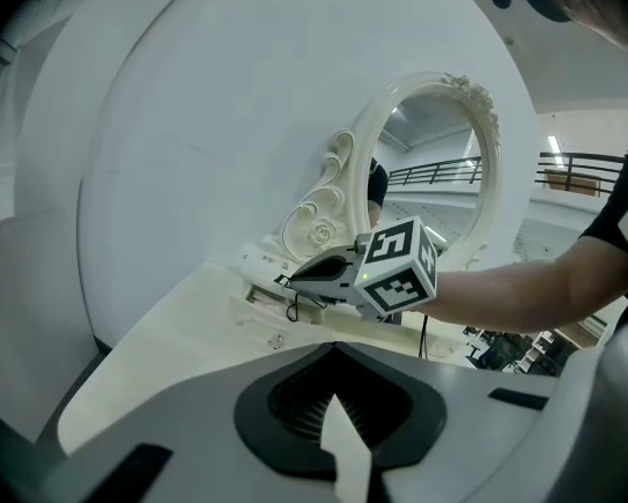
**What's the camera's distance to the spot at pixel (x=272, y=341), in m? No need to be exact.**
0.25 m.

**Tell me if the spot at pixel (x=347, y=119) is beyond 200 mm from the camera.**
Yes.

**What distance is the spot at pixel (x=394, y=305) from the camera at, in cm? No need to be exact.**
17 cm.

